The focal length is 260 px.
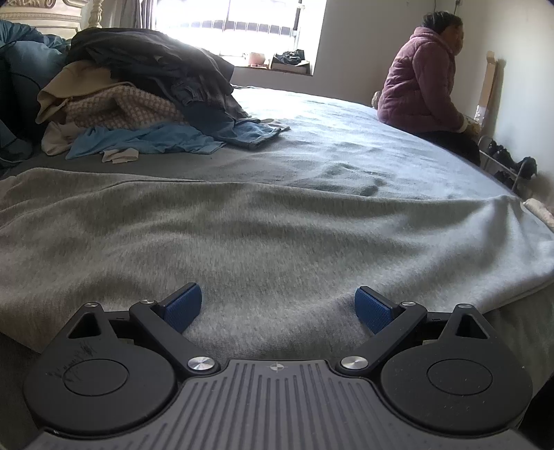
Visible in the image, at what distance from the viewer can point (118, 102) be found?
0.414 m

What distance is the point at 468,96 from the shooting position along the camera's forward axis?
1523 mm

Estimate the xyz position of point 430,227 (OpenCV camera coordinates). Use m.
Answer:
(0.184, 0.000, 0.272)

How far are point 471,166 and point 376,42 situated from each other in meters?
1.837

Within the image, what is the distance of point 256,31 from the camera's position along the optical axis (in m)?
2.245

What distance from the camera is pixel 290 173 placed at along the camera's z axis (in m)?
0.371

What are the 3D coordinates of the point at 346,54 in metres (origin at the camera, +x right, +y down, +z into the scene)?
(0.624, -1.556, 1.899)

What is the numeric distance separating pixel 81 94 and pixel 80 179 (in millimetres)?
347

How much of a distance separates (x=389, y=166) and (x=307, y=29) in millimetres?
2480

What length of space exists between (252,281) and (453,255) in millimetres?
201

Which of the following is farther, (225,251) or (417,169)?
(417,169)

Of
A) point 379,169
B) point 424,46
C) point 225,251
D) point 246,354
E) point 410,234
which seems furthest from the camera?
point 424,46

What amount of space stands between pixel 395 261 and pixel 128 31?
2.405 feet

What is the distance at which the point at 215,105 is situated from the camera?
514mm

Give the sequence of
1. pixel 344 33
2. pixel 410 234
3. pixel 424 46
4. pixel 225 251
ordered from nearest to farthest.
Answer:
pixel 225 251, pixel 410 234, pixel 424 46, pixel 344 33

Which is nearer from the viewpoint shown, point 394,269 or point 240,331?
point 240,331

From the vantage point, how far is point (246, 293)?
16.9cm

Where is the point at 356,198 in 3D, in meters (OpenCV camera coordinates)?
(0.090, -0.032, 0.284)

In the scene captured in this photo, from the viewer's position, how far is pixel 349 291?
174mm

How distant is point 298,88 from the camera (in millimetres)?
2093

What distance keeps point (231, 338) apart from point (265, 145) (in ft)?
1.367

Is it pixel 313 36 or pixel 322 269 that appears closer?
pixel 322 269

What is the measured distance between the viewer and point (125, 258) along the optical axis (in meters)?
0.174
